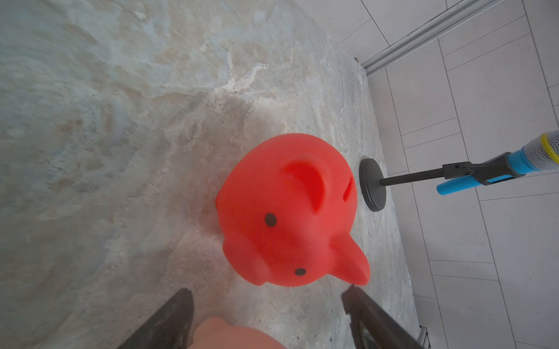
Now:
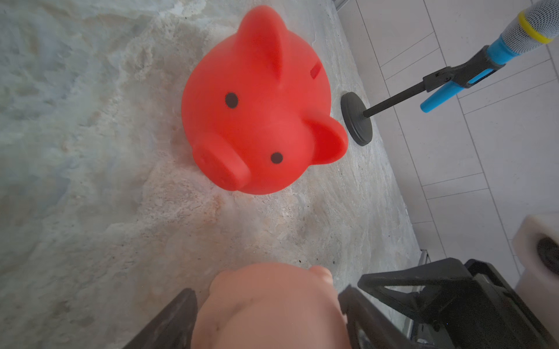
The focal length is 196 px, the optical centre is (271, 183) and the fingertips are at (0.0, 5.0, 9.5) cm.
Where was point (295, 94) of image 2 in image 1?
[328, 221]
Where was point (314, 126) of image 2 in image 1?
[339, 251]
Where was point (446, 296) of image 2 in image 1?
out of view
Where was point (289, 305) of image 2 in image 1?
out of view
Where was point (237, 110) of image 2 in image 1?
[274, 229]
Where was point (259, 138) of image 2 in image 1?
[288, 256]
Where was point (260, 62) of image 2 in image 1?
[301, 193]
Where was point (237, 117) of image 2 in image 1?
[272, 234]
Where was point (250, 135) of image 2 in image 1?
[280, 251]
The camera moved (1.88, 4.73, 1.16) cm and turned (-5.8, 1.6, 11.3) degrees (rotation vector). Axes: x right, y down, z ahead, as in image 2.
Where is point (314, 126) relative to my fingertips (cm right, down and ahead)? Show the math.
Same point in image 1: (339, 251)
Lens distortion: small, but non-square pixels can throw off triangulation
Estimated depth ~ 11.1 cm
Right of the camera ~ 2.5 cm
Down from the camera ~ -3.0 cm
Offset = (right, down, depth) - fingertips = (2.5, -3.0, 11.1) - (0.0, 5.0, 9.5) = (2.5, -8.0, 1.6) cm
Would the fingertips close on that exact spot? no
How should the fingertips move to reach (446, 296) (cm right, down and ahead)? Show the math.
Same point in image 1: out of view, so can't triangulate
Estimated depth ~ 17.1 cm
Right of the camera ~ 15.5 cm
Down from the camera ~ 9.3 cm
Offset = (right, down, depth) - fingertips = (15.5, 9.3, 17.1) - (0.0, 5.0, 9.5) = (15.5, 4.3, 7.6) cm
Would the fingertips close on that exact spot? no
